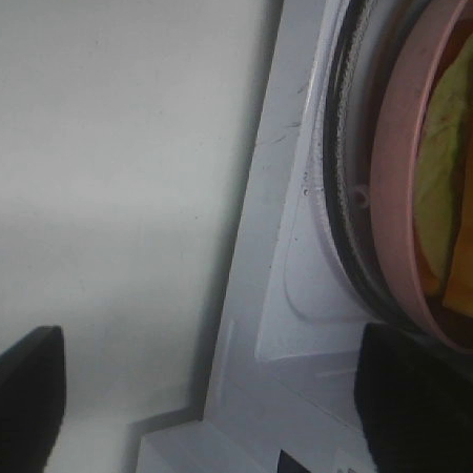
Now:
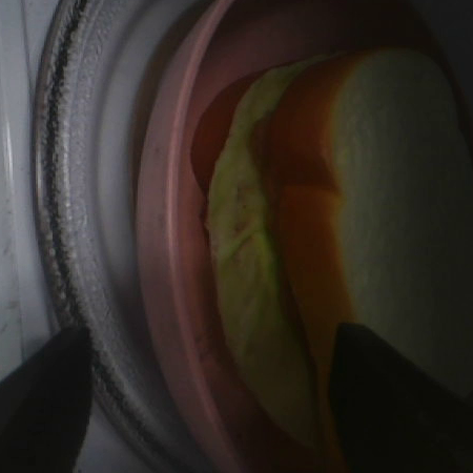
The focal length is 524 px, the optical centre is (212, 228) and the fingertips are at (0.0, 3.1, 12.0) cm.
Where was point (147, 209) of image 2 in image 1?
[403, 84]
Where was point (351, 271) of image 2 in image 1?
out of view
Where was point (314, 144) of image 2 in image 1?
out of view
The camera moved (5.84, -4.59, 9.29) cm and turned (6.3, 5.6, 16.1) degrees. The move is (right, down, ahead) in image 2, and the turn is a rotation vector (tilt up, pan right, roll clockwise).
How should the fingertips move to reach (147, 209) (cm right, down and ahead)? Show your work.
Same point in image 1: (403, 84)
Lens distortion: small
With the camera's turn undone = (403, 84) rotated by (-6.3, -5.6, -16.1) degrees = (306, 109)
Parallax in x = 306 - 147 = 159 px
Pixels from centre = 306 - 212 = 94 px
Depth = (focal length * move right - pixels from centre * move ahead) / parallax = (524 * 5.84 - 94 * 9.29) / 159 = (3060.16 - 873.26) / 159 = 2186.9 / 159 = 13.8 cm
Right of the camera = (x - centre x) * depth / focal length = (147 - 212) * 13.8 / 524 = -1.7 cm
Down from the camera = (y - centre y) * depth / focal length = (209 - 228) * 13.8 / 524 = -0.5 cm
Offset = (right, down, depth) - fingertips = (-1.7, -0.5, 13.8) - (0.0, 3.1, 12.0) = (-1.7, -3.6, 1.8) cm
Would closing now pinch that exact spot? no
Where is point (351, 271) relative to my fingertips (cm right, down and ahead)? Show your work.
Same point in image 1: out of view, so can't triangulate
Depth by eye ≈ 15.3 cm
Right of the camera = (x - centre x) * depth / focal length = (351 - 212) * 15.3 / 524 = 4.1 cm
Down from the camera = (y - centre y) * depth / focal length = (271 - 228) * 15.3 / 524 = 1.3 cm
Offset = (right, down, depth) - fingertips = (4.1, 1.3, 15.3) - (0.0, 3.1, 12.0) = (4.1, -1.8, 3.3) cm
Would closing now pinch that exact spot? no
